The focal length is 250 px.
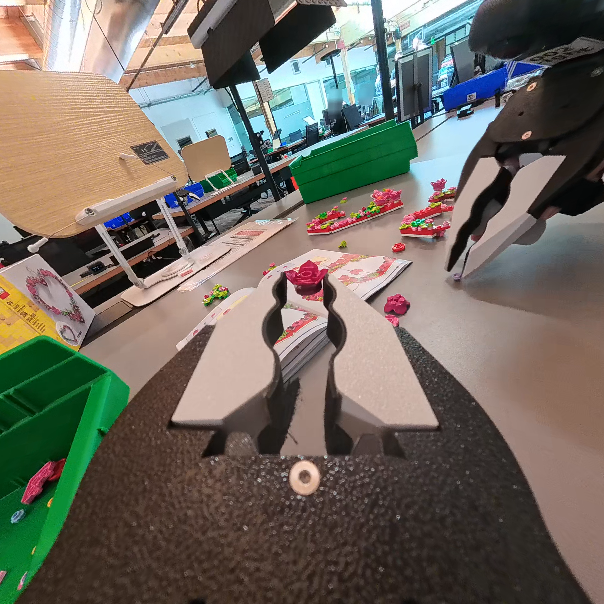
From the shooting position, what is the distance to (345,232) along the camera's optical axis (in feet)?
1.413

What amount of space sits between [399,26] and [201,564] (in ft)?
24.634

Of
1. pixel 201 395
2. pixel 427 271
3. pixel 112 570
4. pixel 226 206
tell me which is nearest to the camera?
pixel 112 570

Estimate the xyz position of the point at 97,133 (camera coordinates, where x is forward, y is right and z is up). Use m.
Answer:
(0.457, -0.368, 0.304)

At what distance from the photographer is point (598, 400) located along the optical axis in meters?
0.132

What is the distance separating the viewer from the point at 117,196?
451 millimetres

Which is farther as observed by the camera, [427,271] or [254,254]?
[254,254]

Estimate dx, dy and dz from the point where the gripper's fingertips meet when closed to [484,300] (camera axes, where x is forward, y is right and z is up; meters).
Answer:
(0.060, 0.152, -0.014)

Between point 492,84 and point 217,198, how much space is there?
1.713 meters

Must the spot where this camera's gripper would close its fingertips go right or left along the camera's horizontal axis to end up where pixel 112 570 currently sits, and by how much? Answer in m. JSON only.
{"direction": "left", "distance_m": 0.029}

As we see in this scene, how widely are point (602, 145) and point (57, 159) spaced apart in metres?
0.636

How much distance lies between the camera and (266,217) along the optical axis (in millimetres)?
714

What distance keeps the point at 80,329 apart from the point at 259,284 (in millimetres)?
335

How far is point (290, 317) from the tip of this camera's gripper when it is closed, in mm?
104

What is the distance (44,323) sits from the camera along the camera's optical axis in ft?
1.184

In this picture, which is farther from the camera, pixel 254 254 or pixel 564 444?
pixel 254 254

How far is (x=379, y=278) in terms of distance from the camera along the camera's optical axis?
283mm

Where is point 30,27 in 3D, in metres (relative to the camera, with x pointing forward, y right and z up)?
(3.520, -3.764, 3.808)

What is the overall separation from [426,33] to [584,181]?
7222 mm

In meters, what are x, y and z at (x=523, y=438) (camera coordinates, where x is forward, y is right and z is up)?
(0.130, 0.114, -0.070)

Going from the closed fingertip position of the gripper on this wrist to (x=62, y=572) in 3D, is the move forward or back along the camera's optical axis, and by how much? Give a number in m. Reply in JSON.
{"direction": "back", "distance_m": 0.111}

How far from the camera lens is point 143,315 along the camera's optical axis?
1.409ft

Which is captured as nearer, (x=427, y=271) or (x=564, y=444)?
(x=564, y=444)

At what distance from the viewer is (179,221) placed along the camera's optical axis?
192.0cm

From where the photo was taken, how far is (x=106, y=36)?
10.460ft

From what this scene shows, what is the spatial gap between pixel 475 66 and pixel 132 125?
246.4 cm

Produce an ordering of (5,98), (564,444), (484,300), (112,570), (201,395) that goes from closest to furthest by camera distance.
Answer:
(112,570)
(201,395)
(564,444)
(484,300)
(5,98)
